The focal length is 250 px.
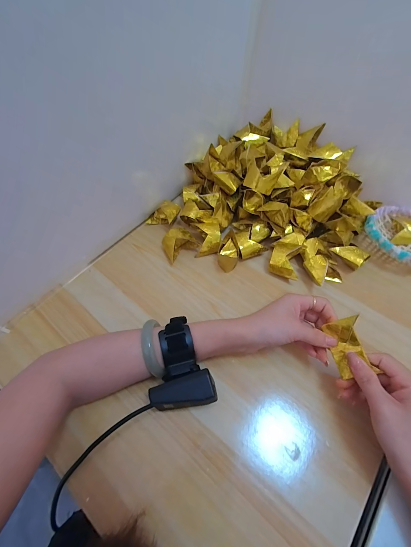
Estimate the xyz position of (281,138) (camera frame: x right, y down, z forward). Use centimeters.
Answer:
(14.5, -25.6, 47.8)

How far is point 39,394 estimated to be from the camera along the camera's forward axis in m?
0.226

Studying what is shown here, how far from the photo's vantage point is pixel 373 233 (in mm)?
398

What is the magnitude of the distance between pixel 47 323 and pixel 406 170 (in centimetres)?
114.8

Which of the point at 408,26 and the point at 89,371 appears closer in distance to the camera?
the point at 89,371

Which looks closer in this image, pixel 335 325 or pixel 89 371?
pixel 89 371

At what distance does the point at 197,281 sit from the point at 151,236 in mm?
125

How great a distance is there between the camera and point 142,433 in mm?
284

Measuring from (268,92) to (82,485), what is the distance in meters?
1.246

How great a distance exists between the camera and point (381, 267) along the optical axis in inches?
15.89

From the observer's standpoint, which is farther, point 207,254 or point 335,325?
point 207,254

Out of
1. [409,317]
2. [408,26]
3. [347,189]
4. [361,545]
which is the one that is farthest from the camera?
[408,26]

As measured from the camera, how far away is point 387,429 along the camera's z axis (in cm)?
23.3

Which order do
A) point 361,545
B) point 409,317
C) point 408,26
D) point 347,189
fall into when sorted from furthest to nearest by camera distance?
point 408,26
point 347,189
point 409,317
point 361,545

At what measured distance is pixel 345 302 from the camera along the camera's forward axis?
36.9 centimetres

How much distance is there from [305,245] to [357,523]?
1.065 feet

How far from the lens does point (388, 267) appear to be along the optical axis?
0.404 metres

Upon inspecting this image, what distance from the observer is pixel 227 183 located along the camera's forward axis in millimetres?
421

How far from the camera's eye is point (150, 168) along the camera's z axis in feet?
1.764

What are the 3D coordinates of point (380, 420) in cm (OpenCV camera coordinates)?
(16.5, 13.9, 23.8)

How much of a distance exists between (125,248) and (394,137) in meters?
1.019

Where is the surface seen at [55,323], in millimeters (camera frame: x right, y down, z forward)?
(-210, 70, 352)

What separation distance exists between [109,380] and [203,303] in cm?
16.2
